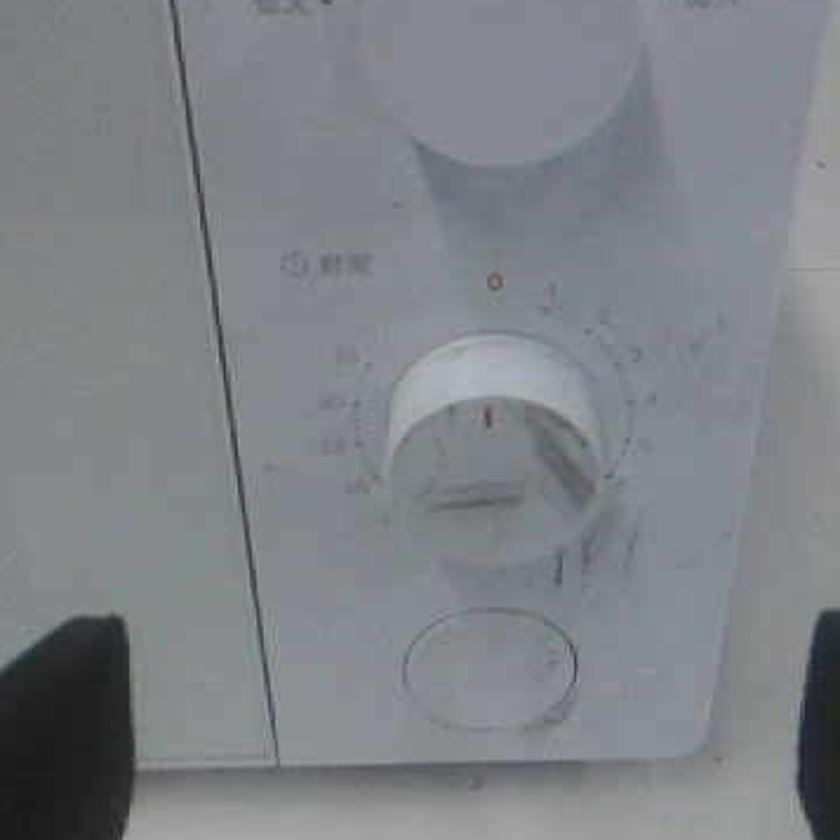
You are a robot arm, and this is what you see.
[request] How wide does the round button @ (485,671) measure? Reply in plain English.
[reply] The width across the round button @ (485,671) works out to 3.5 centimeters.
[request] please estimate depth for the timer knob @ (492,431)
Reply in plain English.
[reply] The timer knob @ (492,431) lies at roughly 18.8 centimeters from the camera.
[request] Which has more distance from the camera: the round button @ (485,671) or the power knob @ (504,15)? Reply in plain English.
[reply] Given the power knob @ (504,15) and the round button @ (485,671), the farther one from the lens is the round button.
